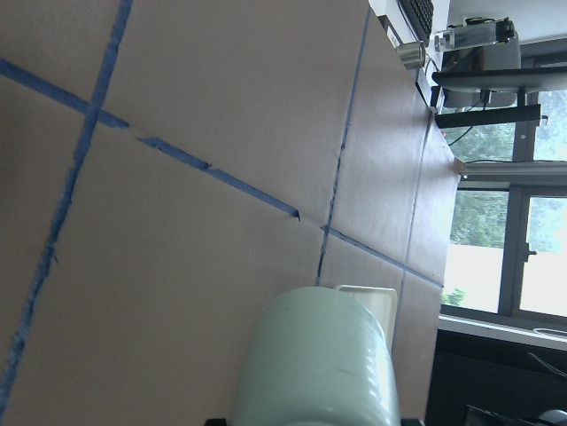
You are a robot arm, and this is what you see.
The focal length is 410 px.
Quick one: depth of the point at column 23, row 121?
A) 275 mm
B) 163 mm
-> A)
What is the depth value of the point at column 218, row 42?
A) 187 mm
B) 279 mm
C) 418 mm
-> C)
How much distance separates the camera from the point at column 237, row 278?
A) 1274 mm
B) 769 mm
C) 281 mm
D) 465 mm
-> D)
